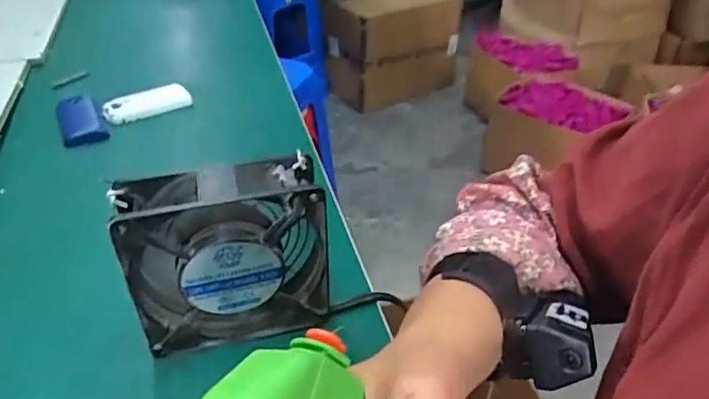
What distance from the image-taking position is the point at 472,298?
0.283 m

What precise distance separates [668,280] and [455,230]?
0.127 metres

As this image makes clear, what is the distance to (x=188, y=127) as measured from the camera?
655mm

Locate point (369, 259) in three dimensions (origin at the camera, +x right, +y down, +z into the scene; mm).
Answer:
(45, 182, 1660)

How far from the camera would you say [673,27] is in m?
2.119

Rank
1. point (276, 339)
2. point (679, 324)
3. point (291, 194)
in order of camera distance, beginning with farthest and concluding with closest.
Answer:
point (276, 339), point (291, 194), point (679, 324)

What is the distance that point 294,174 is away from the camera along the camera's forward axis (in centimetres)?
33.5

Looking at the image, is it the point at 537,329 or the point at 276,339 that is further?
the point at 276,339

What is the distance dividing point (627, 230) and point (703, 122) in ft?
0.213

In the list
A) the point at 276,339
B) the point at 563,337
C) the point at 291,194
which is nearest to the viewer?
the point at 563,337

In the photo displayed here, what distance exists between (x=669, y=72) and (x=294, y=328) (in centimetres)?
206.0

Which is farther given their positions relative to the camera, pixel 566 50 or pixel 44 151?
pixel 566 50

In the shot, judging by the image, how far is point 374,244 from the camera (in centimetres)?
168.5

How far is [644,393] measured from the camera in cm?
23.0

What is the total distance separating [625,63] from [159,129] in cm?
208.7

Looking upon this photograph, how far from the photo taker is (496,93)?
83.43 inches

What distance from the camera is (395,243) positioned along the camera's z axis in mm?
1721

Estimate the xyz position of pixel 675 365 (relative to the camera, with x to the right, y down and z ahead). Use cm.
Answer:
(13.2, 6.8, 22.5)

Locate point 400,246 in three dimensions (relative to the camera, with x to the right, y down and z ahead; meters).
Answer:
(0.145, 0.147, 1.728)

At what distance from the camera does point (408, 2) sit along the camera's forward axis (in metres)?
2.492

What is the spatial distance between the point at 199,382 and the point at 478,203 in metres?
0.225

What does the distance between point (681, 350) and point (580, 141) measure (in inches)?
83.67
